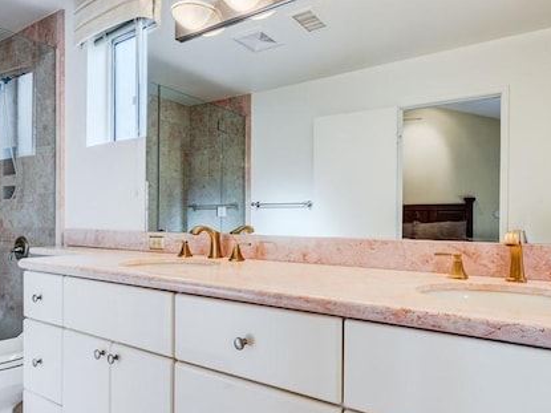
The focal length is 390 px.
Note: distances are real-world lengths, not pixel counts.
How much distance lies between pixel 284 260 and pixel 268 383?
677 millimetres

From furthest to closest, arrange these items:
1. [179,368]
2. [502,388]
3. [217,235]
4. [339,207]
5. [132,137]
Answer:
[132,137] → [217,235] → [339,207] → [179,368] → [502,388]

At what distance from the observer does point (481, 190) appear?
109 cm

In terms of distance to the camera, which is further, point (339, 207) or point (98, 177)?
point (98, 177)

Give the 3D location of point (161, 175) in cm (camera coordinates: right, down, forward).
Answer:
(-56, -15, 199)

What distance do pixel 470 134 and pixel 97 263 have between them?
1307 mm

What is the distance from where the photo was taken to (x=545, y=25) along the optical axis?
1032 mm

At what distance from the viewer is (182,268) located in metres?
1.52

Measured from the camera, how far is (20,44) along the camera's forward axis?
2.61 m

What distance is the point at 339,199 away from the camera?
1379 millimetres

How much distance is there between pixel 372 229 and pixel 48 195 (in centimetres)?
203

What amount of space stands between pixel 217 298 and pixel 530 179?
91 cm

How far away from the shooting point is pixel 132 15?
1887 millimetres

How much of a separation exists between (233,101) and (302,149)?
1.33 feet

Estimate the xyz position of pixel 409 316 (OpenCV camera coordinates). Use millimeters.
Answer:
(236, 193, 655)

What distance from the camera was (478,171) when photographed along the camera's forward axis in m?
1.10

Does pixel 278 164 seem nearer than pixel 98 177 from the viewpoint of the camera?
Yes

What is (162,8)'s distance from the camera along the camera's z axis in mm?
1929

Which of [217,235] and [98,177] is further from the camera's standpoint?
[98,177]

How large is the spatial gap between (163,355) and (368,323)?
1.98 ft

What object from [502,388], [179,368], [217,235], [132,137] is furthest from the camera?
[132,137]

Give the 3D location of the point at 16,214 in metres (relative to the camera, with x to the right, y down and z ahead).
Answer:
(-1.62, 0.05, 2.61)

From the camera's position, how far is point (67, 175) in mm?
2389
